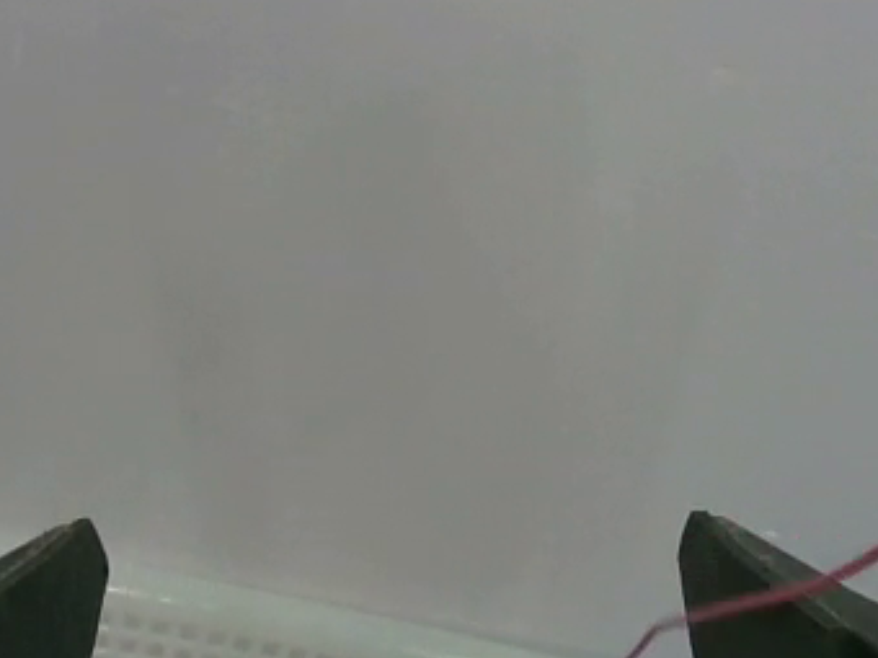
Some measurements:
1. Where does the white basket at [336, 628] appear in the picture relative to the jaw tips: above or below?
below
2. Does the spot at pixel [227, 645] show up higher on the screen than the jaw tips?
no
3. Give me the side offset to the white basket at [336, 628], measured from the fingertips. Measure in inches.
0.9 in to the left
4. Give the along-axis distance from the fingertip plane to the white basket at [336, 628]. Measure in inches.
3.8 in
